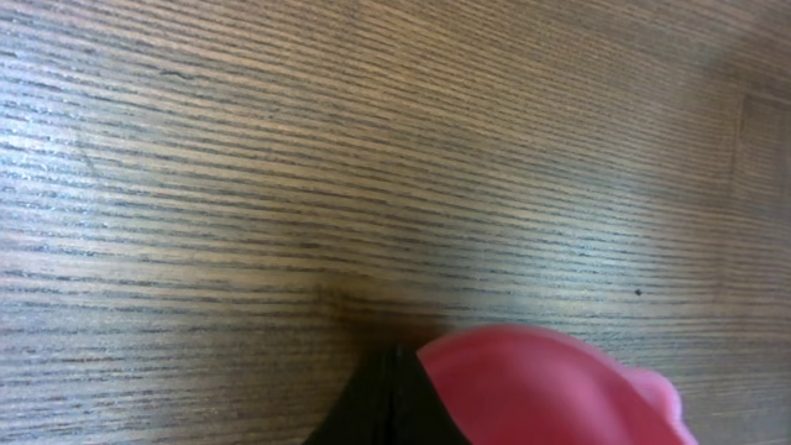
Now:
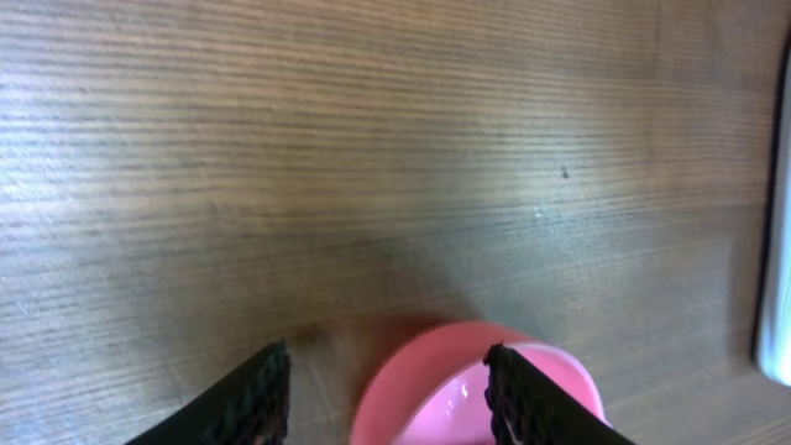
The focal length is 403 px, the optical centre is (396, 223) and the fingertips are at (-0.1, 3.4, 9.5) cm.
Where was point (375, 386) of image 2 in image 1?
out of view
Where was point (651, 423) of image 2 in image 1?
out of view
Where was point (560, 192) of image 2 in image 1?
[632, 308]
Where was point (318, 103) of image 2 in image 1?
[427, 200]
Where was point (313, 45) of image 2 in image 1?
[431, 147]
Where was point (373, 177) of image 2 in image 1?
[466, 275]
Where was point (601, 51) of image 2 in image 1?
[681, 178]
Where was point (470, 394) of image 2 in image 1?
out of view
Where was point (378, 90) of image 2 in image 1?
[481, 195]
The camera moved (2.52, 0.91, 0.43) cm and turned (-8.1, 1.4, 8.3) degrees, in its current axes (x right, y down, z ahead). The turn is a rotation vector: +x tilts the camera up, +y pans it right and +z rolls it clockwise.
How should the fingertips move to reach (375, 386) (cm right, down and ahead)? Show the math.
Same point in image 1: out of view, so can't triangulate
Depth ≈ 11.9 cm
Right of the camera = (x - centre x) × depth / focal length = (375 - 396) × 11.9 / 403 = -0.6 cm
Down from the camera = (y - centre y) × depth / focal length = (386 - 223) × 11.9 / 403 = 4.8 cm
Offset = (right, down, depth) - fingertips = (-0.6, 4.8, 11.9) - (-0.1, 3.4, 9.5) = (-0.5, 1.4, 2.4) cm
Would the fingertips close on that exact spot? no
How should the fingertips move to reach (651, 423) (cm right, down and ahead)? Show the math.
Same point in image 1: out of view, so can't triangulate
Depth ≈ 18.2 cm
Right of the camera ≈ 11.7 cm
Down from the camera ≈ 9.1 cm
Offset = (right, down, depth) - fingertips = (11.7, 9.1, 18.2) - (-0.1, 3.4, 9.5) = (11.8, 5.7, 8.7) cm
Would the fingertips close on that exact spot? no
